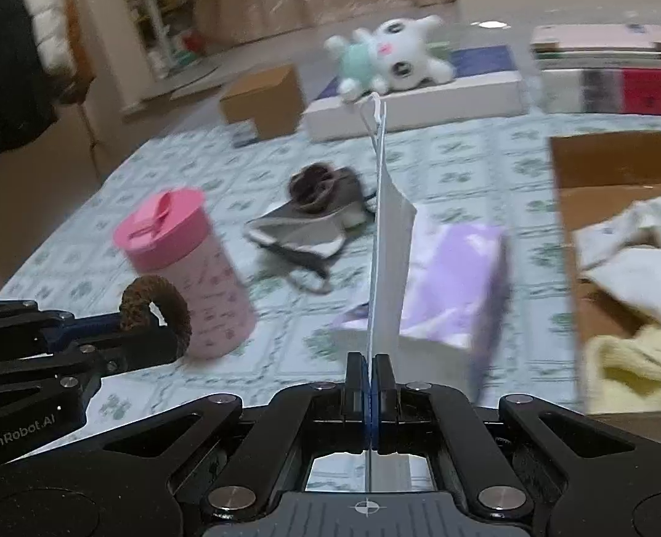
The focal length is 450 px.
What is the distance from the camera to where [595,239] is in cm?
36.0

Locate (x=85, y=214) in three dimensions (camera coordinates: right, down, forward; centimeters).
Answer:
(-48.5, -10.1, 81.4)

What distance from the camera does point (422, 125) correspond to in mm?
687

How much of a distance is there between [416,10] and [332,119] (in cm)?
150.8

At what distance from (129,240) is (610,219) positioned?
0.425 m

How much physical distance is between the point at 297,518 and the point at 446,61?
2.526 feet

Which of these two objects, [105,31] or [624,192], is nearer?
[624,192]

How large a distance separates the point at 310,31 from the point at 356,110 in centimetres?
164.9

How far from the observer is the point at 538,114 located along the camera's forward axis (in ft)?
2.014

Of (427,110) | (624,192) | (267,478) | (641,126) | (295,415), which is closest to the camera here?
(267,478)

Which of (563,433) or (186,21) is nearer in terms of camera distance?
(563,433)

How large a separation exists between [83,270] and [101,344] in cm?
53.9

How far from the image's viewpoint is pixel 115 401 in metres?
0.400

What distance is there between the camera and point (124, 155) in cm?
188.4

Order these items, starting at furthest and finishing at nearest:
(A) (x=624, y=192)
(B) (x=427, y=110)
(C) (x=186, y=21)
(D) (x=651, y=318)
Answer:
(C) (x=186, y=21), (B) (x=427, y=110), (A) (x=624, y=192), (D) (x=651, y=318)

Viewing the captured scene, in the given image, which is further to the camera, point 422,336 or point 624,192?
point 624,192

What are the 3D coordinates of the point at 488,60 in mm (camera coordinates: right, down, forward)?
(273, -364, 715)

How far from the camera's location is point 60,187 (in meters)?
1.599

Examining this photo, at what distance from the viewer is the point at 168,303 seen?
0.701 ft

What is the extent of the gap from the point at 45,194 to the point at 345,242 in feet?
5.080

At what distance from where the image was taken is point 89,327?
0.619 feet

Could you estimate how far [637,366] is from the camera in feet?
0.767

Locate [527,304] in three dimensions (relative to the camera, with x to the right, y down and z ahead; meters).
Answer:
(0.159, 0.030, 0.349)
